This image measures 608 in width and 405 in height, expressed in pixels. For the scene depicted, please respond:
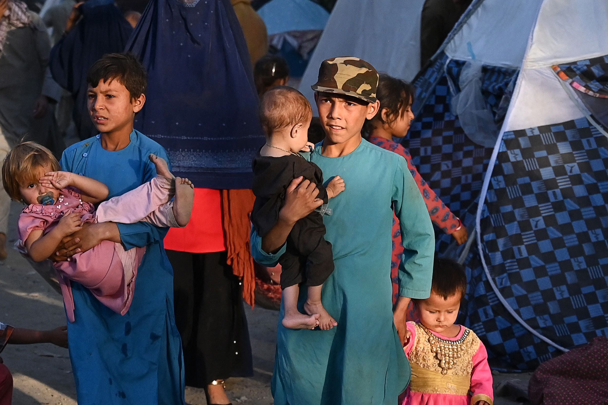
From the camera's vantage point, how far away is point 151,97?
476 centimetres

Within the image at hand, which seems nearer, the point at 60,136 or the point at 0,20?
the point at 0,20

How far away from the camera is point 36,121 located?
30.1 ft

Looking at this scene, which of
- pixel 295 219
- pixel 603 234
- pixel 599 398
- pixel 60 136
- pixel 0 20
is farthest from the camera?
pixel 60 136

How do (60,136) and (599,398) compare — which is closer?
(599,398)

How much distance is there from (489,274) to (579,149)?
81 centimetres

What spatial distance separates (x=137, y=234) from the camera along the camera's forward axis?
3.51m

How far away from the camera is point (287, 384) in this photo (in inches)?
131

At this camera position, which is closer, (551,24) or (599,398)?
(599,398)

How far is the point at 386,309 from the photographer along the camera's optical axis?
10.8 ft

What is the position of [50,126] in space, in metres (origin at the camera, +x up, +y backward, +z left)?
(0.66, -9.84, 2.21)

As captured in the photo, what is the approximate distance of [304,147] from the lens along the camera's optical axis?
3692 millimetres

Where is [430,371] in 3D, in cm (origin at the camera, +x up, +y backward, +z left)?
(-54, -365, -40)

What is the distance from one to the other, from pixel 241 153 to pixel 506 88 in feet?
6.33

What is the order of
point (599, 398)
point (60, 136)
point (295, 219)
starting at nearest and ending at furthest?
1. point (295, 219)
2. point (599, 398)
3. point (60, 136)

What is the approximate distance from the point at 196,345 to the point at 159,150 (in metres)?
1.39

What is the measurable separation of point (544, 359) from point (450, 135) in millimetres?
1575

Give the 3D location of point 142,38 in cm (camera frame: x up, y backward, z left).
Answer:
(69, -480, 68)

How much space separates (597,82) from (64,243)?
3379 millimetres

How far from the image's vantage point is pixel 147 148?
11.9ft

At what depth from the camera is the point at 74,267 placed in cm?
343

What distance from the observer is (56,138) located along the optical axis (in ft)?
33.0

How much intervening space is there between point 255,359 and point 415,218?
111 inches
